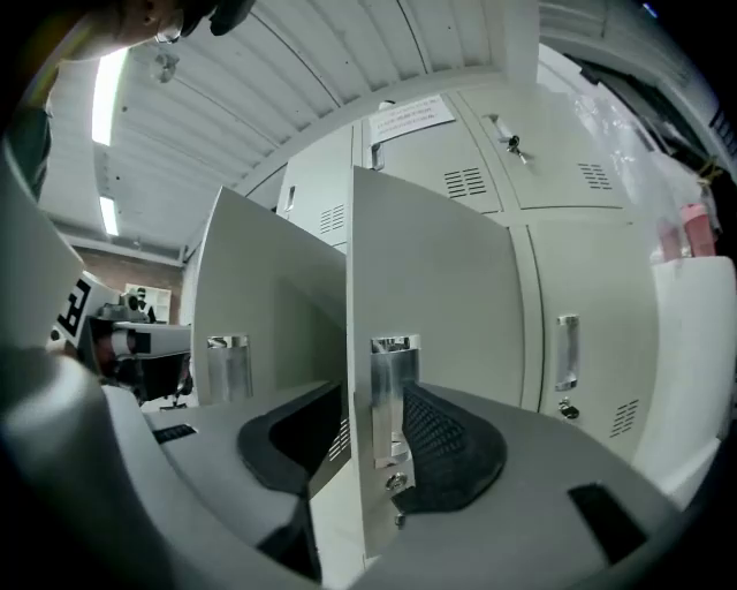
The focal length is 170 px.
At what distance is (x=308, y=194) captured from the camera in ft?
1.41

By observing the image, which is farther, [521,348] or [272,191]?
[272,191]

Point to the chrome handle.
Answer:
(394,387)

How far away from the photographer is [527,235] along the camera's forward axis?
206mm

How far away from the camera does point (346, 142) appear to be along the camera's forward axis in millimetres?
399

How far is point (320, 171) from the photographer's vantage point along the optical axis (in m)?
0.42

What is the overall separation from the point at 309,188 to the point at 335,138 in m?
0.19

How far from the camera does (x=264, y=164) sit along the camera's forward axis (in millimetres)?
1378

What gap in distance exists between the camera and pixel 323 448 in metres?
0.07

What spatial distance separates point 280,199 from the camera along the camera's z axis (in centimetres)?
49.5

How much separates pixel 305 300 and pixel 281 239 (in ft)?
0.28

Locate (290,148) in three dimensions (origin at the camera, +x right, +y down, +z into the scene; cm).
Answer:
(-73.0, -136.3, 121.8)

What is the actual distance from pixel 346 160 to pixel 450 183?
28.5 centimetres

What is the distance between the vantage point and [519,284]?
0.684 ft

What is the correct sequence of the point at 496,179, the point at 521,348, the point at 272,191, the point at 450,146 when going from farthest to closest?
1. the point at 272,191
2. the point at 450,146
3. the point at 496,179
4. the point at 521,348

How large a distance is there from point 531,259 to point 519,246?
0.03 metres

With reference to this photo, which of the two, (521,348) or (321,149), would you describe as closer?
(521,348)

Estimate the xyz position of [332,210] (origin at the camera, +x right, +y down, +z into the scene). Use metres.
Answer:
(-0.091, -0.205, 0.380)
